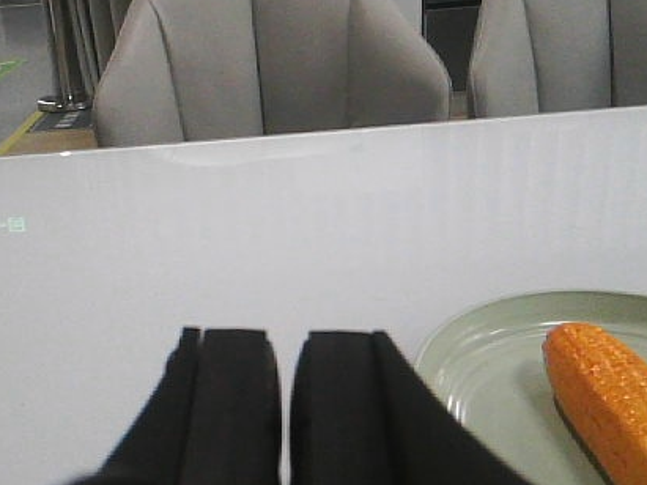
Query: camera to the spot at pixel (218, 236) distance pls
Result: approximately 64 centimetres
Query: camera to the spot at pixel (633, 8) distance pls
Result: approximately 118 centimetres
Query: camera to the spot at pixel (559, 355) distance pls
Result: approximately 39 centimetres
